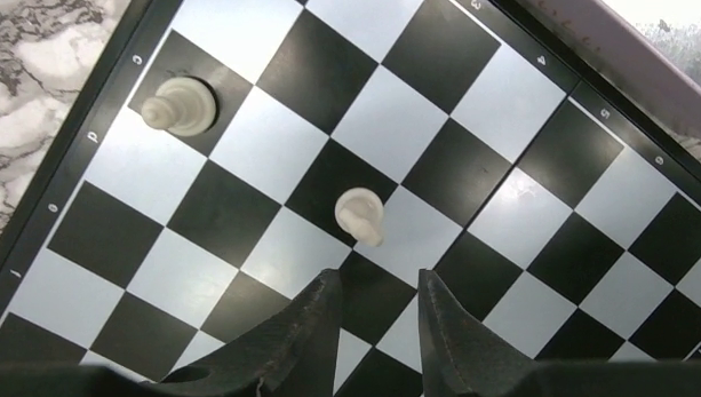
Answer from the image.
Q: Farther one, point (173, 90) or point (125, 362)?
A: Point (125, 362)
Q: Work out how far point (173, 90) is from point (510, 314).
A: About 156mm
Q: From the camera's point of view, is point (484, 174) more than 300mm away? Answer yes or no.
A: No
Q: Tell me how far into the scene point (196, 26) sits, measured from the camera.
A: About 174mm
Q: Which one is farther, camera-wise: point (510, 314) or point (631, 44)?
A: Point (510, 314)
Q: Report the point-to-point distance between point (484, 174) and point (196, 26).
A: About 115mm
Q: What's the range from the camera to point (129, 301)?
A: About 201mm
